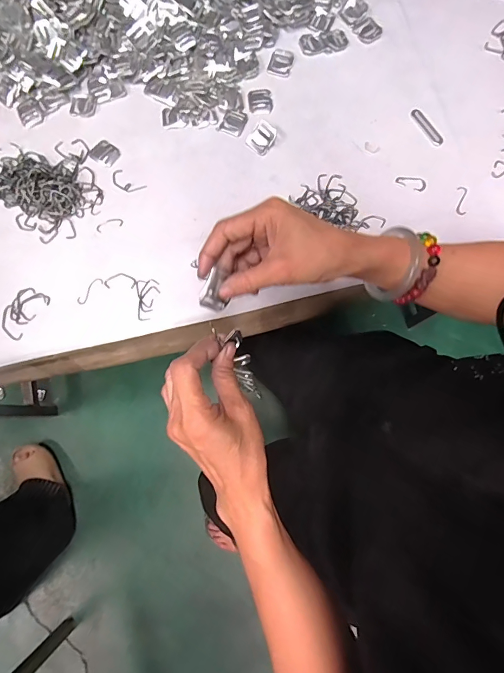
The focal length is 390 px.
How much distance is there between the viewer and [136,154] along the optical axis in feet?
1.659

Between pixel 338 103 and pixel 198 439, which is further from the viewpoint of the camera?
pixel 338 103

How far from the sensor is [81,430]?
1.255m

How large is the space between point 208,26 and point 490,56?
1.250 feet

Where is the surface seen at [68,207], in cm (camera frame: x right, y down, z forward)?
(-23.1, -16.2, 48.6)

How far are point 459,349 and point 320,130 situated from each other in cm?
36.8

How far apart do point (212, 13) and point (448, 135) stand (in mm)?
355

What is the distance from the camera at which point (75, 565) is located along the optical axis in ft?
3.569

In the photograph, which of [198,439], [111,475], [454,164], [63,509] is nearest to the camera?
[198,439]

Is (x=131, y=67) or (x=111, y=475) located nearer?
(x=131, y=67)

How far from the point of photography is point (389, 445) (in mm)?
311

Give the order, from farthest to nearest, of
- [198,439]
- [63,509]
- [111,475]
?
[111,475] > [63,509] > [198,439]

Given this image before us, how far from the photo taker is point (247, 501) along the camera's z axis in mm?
287

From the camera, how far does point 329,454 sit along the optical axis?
450mm

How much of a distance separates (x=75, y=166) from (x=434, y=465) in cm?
52.9

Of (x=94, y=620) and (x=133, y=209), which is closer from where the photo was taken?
(x=133, y=209)

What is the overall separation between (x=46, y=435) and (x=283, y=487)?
37.95 inches

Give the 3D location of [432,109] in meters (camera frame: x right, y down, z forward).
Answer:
(0.234, -0.292, 0.499)

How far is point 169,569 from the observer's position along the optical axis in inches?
45.81

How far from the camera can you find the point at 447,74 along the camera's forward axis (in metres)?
0.510

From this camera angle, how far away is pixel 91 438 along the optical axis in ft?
4.139

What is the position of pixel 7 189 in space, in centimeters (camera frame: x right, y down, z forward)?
(-31.1, -18.6, 49.1)

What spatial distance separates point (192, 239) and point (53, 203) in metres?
0.178
